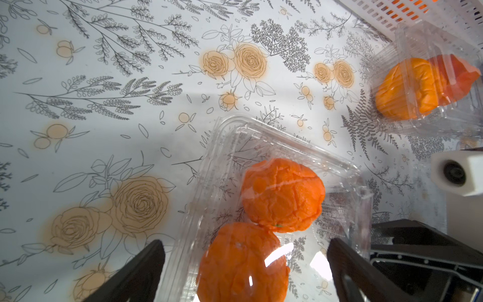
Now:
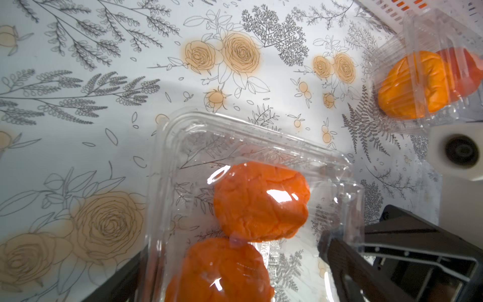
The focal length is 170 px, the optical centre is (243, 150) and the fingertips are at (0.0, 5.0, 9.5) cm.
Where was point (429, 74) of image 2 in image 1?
[421, 79]
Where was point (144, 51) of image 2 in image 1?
[169, 60]
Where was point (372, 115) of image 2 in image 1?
[370, 117]
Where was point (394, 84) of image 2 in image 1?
[390, 88]
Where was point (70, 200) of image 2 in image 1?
[111, 182]
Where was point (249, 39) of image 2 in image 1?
[257, 49]
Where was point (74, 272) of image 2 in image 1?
[113, 241]
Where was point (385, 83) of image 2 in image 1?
[381, 87]
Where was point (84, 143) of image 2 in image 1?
[122, 136]
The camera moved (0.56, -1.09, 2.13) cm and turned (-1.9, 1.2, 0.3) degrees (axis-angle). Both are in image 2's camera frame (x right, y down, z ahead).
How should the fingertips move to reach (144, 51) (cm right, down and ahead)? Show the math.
In image 1: (169, 60)
Lens distortion: small
Without the rotation = (169, 60) rotated by (1.9, -1.2, -0.3) degrees = (163, 52)
Shift in x = 163 - 144 = 19 px
Pixels from centre = 163 - 243 = -80 px
Depth = (focal length * move right - pixels from centre * move ahead) / shift = (170 * 0.56 - (-80) * 2.13) / 19 = (95.2 - (-170.4)) / 19 = 265.6 / 19 = 14.0 cm
Right of the camera: about -8.3 cm
Down from the camera: about -7.7 cm
From the fingertips = (right, down, depth) - fingertips = (-8.3, -7.7, 14.0) - (0.0, 5.0, 9.5) = (-8.3, -12.7, 4.5) cm
Between the fingers? no
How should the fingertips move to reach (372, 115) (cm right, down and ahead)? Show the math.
In image 1: (370, 117)
Lens distortion: small
Without the rotation = (370, 117) rotated by (1.9, -1.2, -0.3) degrees = (365, 111)
Shift in x = 365 - 372 = -7 px, too small to triangulate
Estimated depth: about 23.4 cm
Right of the camera: about 17.7 cm
Down from the camera: about -4.4 cm
From the fingertips = (right, down, depth) - fingertips = (17.7, -4.4, 23.4) - (0.0, 5.0, 9.5) = (17.7, -9.4, 13.9) cm
Between the fingers? no
